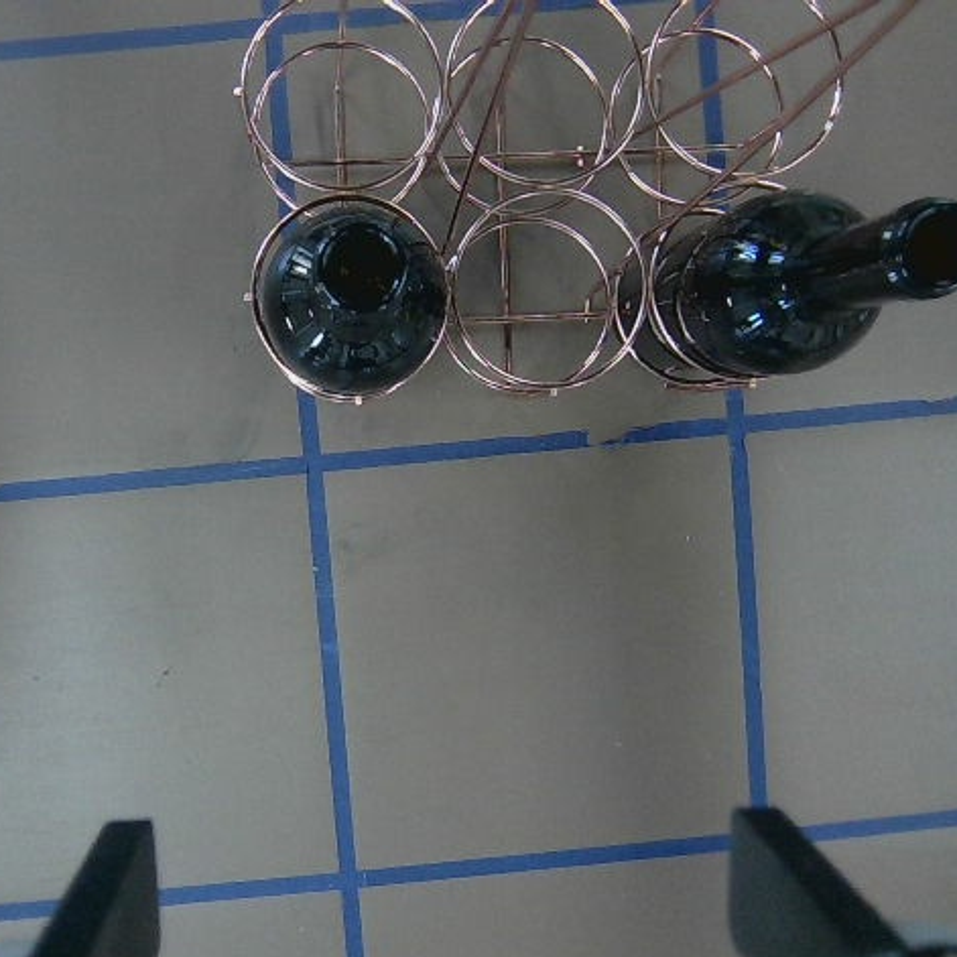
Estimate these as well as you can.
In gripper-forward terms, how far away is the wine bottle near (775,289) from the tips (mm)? 198 mm
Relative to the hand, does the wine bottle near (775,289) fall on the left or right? Right
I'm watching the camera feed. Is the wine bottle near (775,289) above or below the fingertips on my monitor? Above
